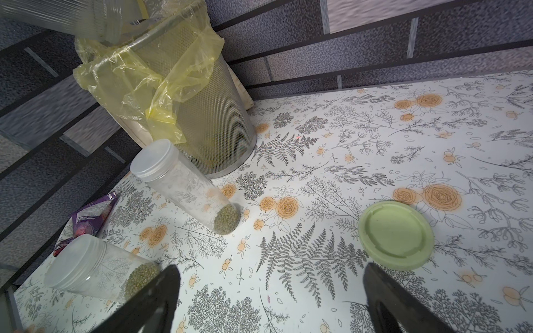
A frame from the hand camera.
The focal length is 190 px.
**Question:** what is distance of the pale green lid to the camera
Measure in inches. Write numbers in words.
**Answer:** nine inches

**Question:** I need the length of the jar located at x=161, y=165. Measure in inches. Write numbers in words.
**Answer:** seven inches

**Question:** dist the pale green lid located at x=395, y=229 to the jar located at x=161, y=165? Measure in inches. Write numbers in words.
**Answer:** twelve inches

